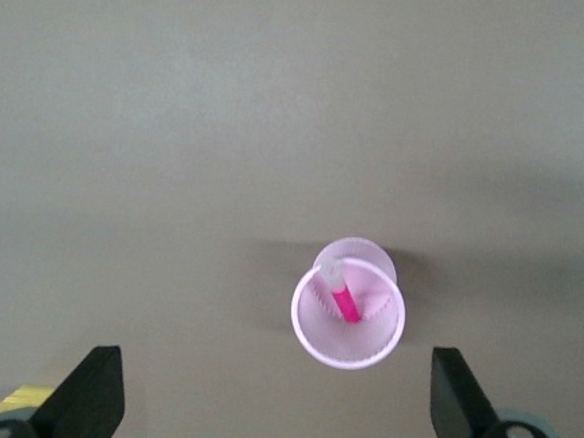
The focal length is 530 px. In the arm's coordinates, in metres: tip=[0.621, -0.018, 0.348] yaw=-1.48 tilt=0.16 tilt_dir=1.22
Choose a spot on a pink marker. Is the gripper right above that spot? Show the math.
Pink marker: pixel (331, 270)
Going straight down, the gripper lands at: (353, 239)
Error right in the picture ≈ -0.009 m
Error up in the picture ≈ -0.011 m
Picture right, in the arm's axes = (cos(yaw), sin(yaw)) = (cos(-1.48), sin(-1.48)) = (0.091, -0.996)
Picture up, in the arm's axes = (-sin(yaw), cos(yaw)) = (0.996, 0.091)
Move = error right × picture right + error up × picture up = -0.009 × (0.091, -0.996) + (-0.011) × (0.996, 0.091) = (-0.012, 0.008) m
New position = tip + move = (0.621, -0.018) + (-0.012, 0.008) = (0.609, -0.010) m
Distance to move = √((-0.012)² + 0.008²) = 0.014 m
Lined up (within 0.02 m)? 0.014 < 0.02, so yes
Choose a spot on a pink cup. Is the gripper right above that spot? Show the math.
Pink cup: pixel (343, 345)
Going straight down, the gripper lands at: (353, 239)
Error right in the picture ≈ -0.006 m
Error up in the picture ≈ -0.085 m
Picture right, in the arm's axes = (cos(yaw), sin(yaw)) = (cos(-1.48), sin(-1.48)) = (0.091, -0.996)
Picture up, in the arm's axes = (-sin(yaw), cos(yaw)) = (0.996, 0.091)
Move = error right × picture right + error up × picture up = -0.006 × (0.091, -0.996) + (-0.085) × (0.996, 0.091) = (-0.085, -0.002) m
New position = tip + move = (0.621, -0.018) + (-0.085, -0.002) = (0.536, -0.020) m
Distance to move = √((-0.085)² + (-0.002)²) = 0.085 m
Lined up (within 0.02 m)? 0.085 ≥ 0.02, so no
